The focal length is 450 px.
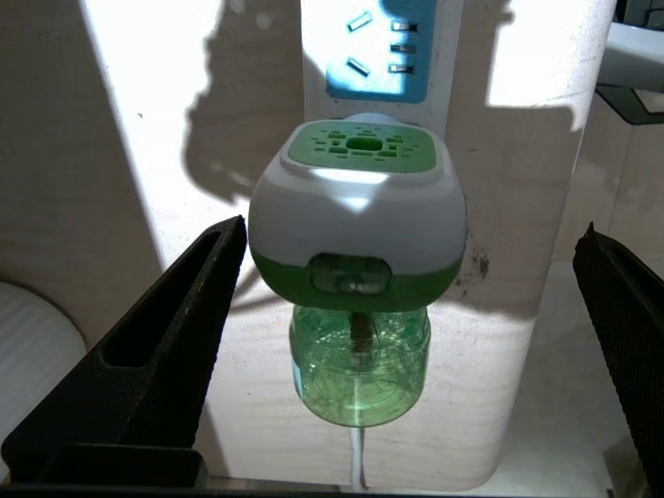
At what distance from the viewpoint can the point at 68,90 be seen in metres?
0.20

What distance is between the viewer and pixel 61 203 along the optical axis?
0.23 metres

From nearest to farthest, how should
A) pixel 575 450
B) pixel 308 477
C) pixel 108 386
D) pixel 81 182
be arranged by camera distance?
pixel 108 386, pixel 81 182, pixel 308 477, pixel 575 450

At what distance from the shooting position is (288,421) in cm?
30.5

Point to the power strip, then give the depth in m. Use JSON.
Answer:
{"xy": [382, 63], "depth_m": 0.147}

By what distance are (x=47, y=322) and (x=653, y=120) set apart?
79.1 cm

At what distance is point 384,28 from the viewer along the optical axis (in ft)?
0.46

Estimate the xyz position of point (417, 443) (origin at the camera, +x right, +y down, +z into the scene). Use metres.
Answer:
(0.059, 0.136, 0.305)

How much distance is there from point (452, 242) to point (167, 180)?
16.3 cm

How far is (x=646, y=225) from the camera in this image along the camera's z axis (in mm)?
960

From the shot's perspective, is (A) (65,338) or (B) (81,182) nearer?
(B) (81,182)

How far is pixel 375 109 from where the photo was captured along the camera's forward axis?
15.7cm

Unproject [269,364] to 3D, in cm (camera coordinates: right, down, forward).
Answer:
(-3.8, 7.0, 27.7)

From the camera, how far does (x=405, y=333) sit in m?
0.12

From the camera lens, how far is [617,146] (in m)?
0.88

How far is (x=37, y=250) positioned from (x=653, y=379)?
0.28m

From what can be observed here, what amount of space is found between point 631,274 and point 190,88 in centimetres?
17.6

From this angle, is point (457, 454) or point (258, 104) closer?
point (258, 104)
